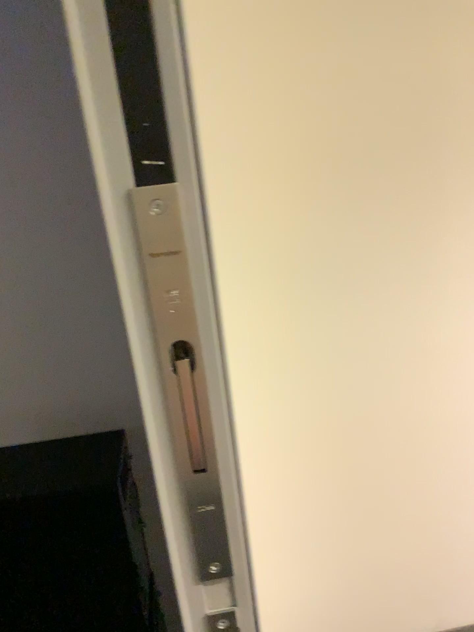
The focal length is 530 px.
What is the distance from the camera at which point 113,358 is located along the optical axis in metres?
1.23

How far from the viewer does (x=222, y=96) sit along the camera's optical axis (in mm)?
1095

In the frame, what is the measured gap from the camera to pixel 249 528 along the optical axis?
143 cm

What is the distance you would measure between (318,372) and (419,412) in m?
0.32

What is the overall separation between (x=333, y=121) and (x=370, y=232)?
26 cm

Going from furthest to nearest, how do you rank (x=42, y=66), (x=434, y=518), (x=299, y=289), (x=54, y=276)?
(x=434, y=518) > (x=299, y=289) > (x=54, y=276) > (x=42, y=66)

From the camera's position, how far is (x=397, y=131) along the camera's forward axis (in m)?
1.15

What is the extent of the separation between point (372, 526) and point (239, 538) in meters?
1.24

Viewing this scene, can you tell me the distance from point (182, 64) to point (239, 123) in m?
0.82

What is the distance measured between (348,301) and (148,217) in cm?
99

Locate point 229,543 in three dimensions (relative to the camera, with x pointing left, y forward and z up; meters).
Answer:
(0.01, 0.43, -0.19)

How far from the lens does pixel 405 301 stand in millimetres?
1292

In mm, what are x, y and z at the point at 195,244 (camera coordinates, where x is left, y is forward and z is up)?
(28, 356, 44)

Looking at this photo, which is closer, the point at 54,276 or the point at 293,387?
the point at 54,276

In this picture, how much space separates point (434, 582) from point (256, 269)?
46.1 inches

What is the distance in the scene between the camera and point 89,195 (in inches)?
43.8

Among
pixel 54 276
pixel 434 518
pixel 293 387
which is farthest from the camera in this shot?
pixel 434 518

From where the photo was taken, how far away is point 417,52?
110 centimetres

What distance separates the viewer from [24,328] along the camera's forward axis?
46.8 inches

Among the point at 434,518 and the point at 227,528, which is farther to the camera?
the point at 434,518

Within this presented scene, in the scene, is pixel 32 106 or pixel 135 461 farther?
pixel 135 461

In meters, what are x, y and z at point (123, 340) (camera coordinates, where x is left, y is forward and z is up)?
(0.26, 1.21, -0.07)

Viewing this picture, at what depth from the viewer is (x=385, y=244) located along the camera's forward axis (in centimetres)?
124
